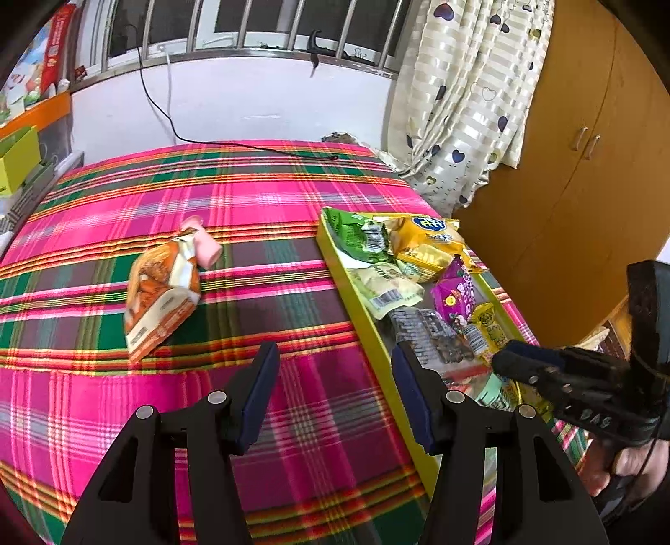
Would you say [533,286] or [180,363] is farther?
[533,286]

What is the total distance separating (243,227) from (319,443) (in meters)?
0.232

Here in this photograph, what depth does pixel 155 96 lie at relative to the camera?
43.8 cm

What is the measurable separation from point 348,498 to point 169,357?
162 millimetres

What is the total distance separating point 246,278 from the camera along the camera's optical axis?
0.753ft

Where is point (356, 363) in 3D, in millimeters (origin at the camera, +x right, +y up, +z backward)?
(18, -64, -195)

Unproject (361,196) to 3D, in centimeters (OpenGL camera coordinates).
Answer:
(4.3, 13.1, -38.3)

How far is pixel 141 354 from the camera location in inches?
5.69

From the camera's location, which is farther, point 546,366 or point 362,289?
point 362,289

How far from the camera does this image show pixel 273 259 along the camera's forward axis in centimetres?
25.3

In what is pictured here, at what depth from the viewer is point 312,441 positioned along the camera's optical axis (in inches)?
5.83

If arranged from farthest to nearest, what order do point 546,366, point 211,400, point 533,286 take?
point 533,286 > point 546,366 > point 211,400

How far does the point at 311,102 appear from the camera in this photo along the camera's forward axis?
616mm

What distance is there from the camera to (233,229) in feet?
0.886

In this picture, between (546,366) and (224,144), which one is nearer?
(546,366)

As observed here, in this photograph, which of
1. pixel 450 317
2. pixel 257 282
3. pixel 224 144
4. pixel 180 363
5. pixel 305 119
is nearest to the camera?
pixel 180 363

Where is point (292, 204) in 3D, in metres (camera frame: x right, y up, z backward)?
(-0.053, 0.101, -0.327)

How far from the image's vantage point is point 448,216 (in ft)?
3.282

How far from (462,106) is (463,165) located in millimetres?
227

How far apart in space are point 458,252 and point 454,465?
232 millimetres

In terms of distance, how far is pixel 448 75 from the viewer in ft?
1.734

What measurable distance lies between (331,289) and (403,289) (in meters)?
0.068

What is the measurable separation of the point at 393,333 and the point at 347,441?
3.38 inches
